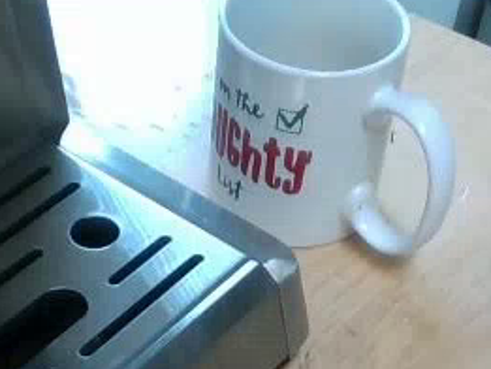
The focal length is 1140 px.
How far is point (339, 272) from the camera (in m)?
0.510
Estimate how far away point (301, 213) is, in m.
0.505
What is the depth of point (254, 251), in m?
0.432
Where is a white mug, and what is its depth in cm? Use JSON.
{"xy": [316, 40], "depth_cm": 51.8}
